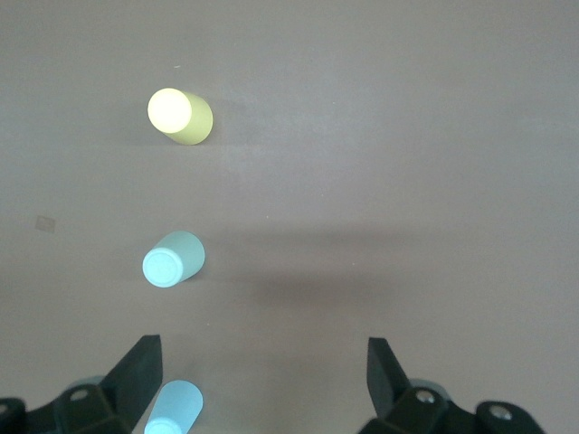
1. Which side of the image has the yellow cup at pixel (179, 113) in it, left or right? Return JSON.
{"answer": "left"}
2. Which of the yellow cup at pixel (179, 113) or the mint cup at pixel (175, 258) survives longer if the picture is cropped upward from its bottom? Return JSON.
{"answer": "the yellow cup"}
